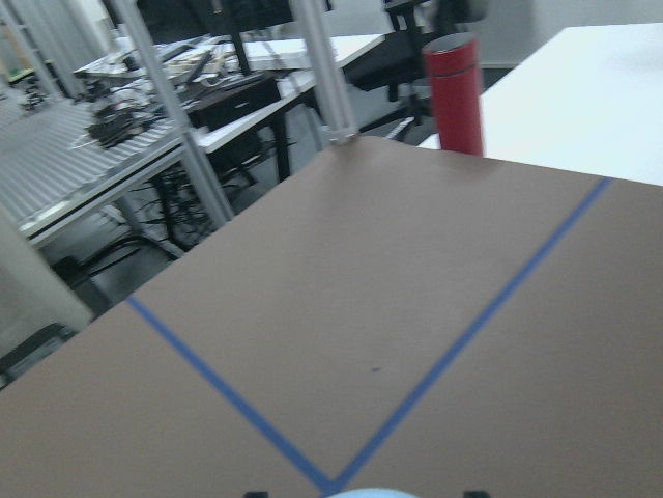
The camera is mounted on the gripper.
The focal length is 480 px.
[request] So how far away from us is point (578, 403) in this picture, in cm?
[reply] Roughly 32.4 centimetres from the viewpoint.
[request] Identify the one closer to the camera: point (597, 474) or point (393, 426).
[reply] It's point (597, 474).
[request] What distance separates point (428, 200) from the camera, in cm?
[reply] I'd say 54.5 centimetres.
